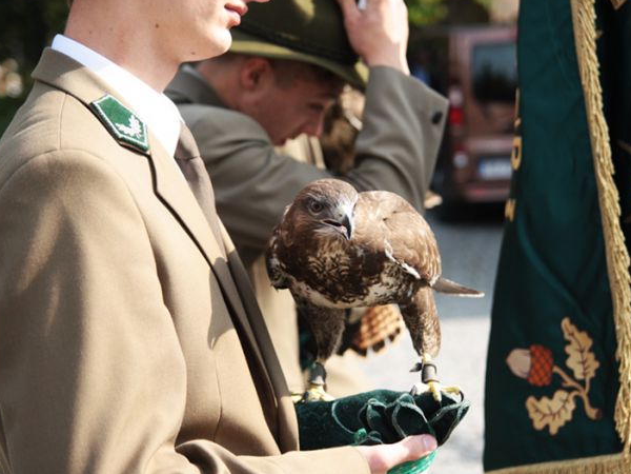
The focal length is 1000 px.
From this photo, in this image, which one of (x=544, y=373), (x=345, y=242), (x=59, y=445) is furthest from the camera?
(x=544, y=373)

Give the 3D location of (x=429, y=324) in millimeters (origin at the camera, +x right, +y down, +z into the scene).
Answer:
(201, 155, 1750)

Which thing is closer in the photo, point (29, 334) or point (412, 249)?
point (29, 334)

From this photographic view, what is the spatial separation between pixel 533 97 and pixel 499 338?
542mm

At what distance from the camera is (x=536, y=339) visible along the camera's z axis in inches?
85.2

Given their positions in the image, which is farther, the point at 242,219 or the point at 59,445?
the point at 242,219

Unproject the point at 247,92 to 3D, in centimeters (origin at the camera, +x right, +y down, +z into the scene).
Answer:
(-17, -37, 253)

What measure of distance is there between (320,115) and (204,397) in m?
1.28

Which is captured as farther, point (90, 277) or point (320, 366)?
point (320, 366)

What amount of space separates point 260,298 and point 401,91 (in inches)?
23.2

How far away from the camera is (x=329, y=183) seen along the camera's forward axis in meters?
1.63

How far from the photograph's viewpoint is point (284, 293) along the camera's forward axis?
97.2 inches

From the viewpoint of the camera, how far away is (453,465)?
5.08 metres

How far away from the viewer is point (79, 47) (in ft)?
4.94

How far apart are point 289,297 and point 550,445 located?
74 cm

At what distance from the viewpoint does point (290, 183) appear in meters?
2.25

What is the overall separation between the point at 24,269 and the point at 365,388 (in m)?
1.64

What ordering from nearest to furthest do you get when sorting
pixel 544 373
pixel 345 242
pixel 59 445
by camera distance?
pixel 59 445 → pixel 345 242 → pixel 544 373

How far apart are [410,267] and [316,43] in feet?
2.93

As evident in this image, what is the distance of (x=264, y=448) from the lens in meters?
1.51

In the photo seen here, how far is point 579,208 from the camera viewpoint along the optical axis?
209 centimetres

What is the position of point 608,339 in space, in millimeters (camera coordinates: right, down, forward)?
(612, 214, 2067)

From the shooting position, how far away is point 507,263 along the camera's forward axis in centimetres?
222
